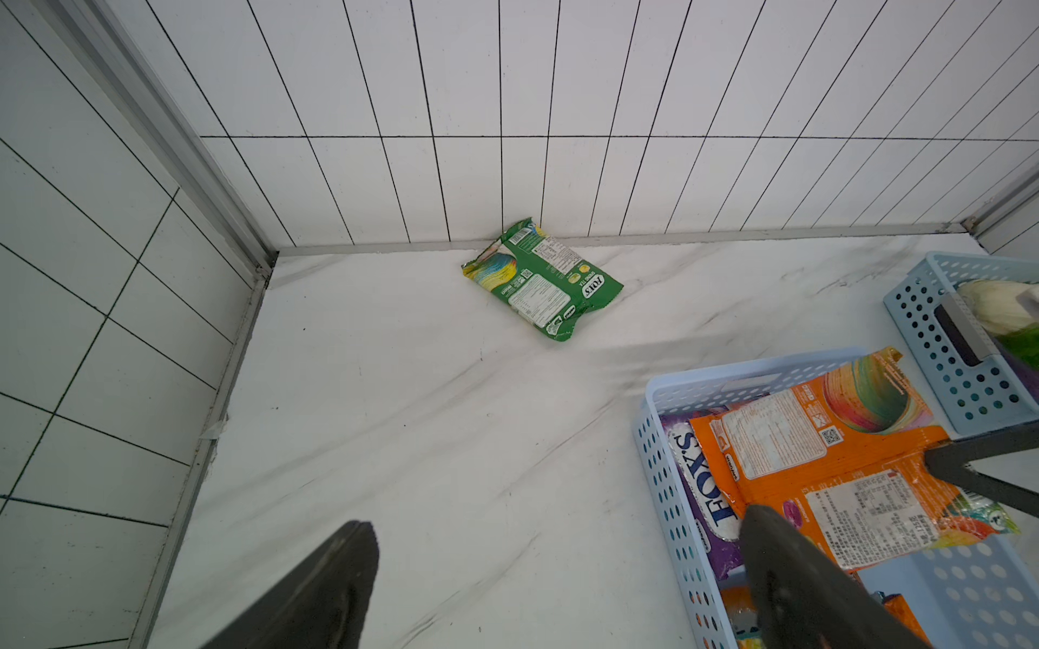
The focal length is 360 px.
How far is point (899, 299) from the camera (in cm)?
50.0
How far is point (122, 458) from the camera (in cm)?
31.4
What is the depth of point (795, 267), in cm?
55.1
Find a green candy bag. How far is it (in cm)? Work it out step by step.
Pixel: (528, 269)
Edges: (492, 243), (587, 312)
Size in pixels = sqrt((587 - 492)^2 + (312 - 243)^2) = 117 px
Physical size ≈ 15.7 cm
Distance from the camera = focal length * physical size / size in pixels = 360 * 15.7 / 117 = 48.3 cm
